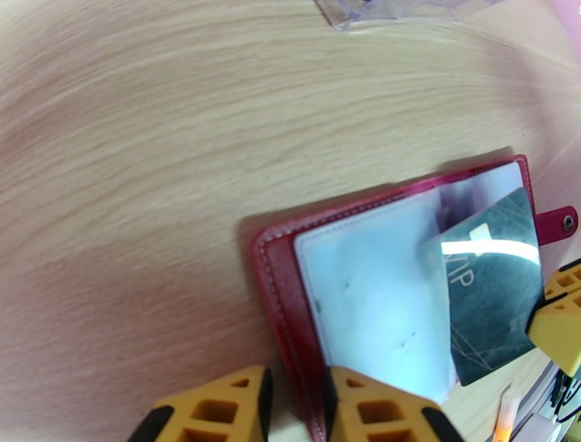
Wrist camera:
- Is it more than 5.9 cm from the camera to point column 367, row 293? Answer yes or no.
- yes
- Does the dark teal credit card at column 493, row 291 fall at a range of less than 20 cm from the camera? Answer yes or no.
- yes
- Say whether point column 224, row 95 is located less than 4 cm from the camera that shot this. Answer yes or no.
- no
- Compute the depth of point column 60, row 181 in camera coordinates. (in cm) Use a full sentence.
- The distance between the lens and point column 60, row 181 is 7.0 cm.
